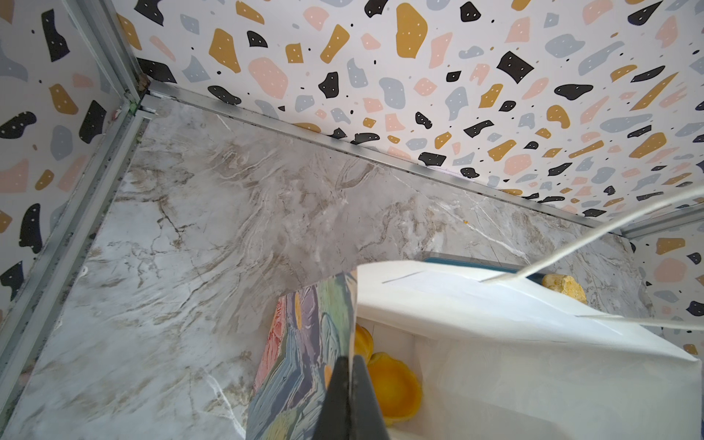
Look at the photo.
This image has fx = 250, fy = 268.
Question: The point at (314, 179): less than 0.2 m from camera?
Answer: no

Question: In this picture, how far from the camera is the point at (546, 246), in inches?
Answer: Measured from the camera, the point at (546, 246) is 21.5 in away.

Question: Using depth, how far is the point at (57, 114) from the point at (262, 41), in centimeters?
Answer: Between the point at (57, 114) and the point at (262, 41), the distance is 25.6 cm.

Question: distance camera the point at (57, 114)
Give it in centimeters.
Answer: The point at (57, 114) appears at a camera distance of 29.3 cm.

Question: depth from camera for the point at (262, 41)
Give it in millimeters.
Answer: The camera is separated from the point at (262, 41) by 330 mm.

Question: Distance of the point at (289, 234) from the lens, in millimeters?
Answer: From where the picture was taken, the point at (289, 234) is about 363 mm away.

